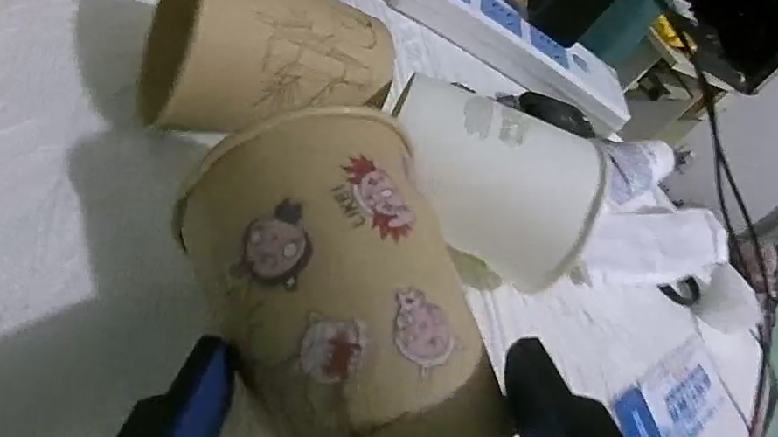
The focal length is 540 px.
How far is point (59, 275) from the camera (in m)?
0.148
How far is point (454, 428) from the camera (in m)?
0.099
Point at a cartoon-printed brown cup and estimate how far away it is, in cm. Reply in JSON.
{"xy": [311, 240], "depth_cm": 11.1}
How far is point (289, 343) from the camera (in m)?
0.106
